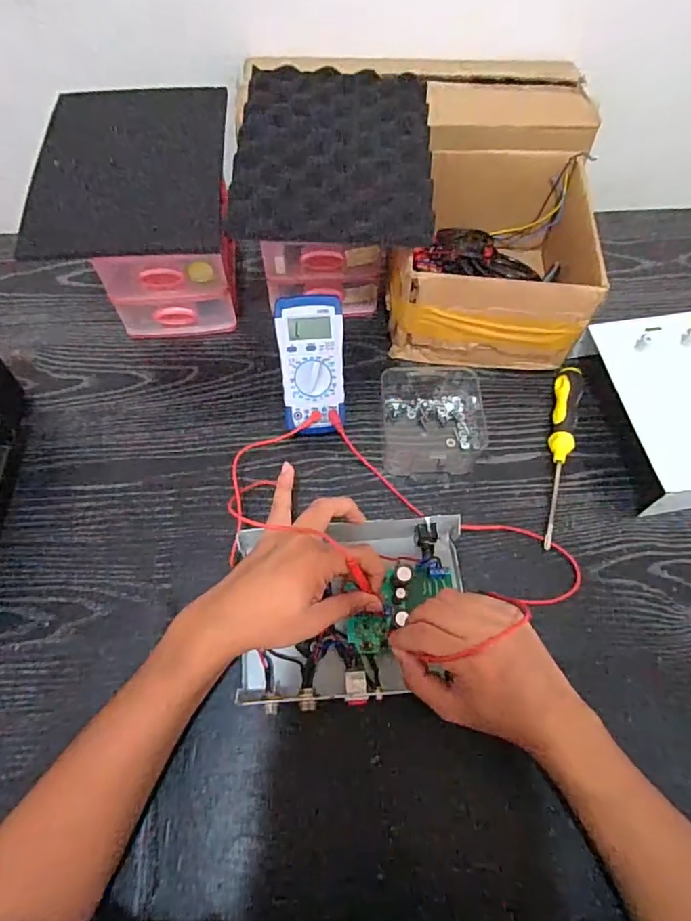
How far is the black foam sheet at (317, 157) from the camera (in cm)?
52.9
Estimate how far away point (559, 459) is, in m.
0.543
